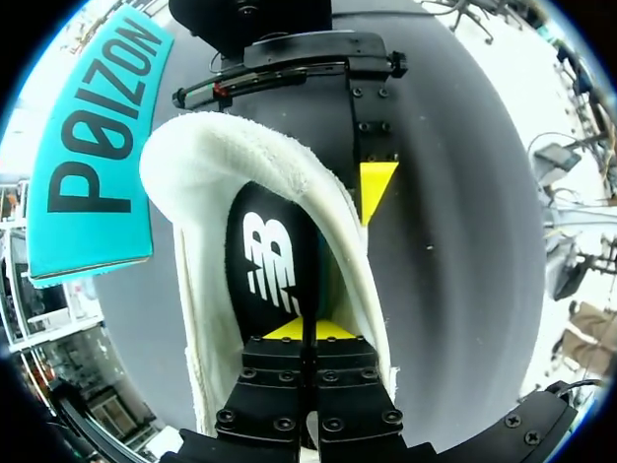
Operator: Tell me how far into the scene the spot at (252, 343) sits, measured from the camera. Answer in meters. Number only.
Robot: 0.079
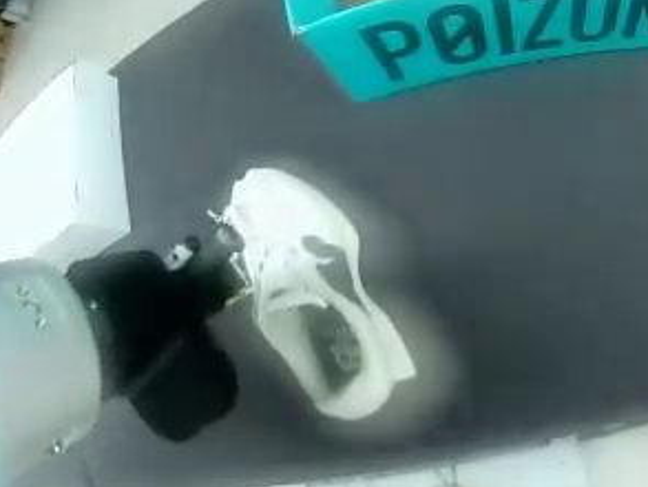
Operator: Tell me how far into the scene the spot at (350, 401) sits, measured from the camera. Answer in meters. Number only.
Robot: 0.400
